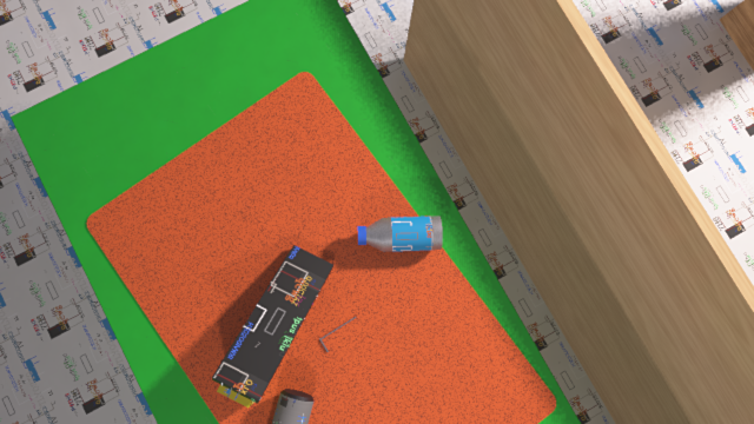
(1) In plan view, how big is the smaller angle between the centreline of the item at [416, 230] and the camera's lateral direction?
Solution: 2 degrees.
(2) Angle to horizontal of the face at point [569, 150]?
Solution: 90 degrees.
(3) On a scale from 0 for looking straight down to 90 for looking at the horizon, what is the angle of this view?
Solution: 9 degrees.
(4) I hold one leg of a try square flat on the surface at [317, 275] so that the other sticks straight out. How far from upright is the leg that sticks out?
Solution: 25 degrees.
